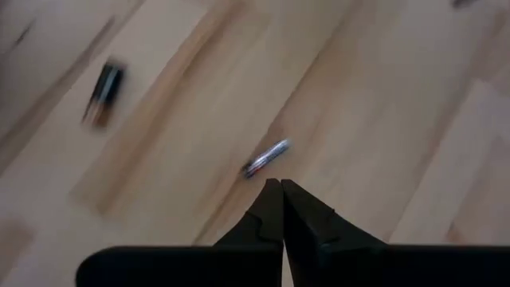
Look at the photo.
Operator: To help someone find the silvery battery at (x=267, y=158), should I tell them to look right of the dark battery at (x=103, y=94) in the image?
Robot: Yes
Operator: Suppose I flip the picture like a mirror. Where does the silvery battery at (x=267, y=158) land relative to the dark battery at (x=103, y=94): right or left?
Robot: Left
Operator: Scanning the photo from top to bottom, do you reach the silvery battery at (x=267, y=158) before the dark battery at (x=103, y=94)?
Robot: No
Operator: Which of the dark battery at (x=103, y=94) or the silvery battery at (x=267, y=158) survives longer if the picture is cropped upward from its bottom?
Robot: The dark battery
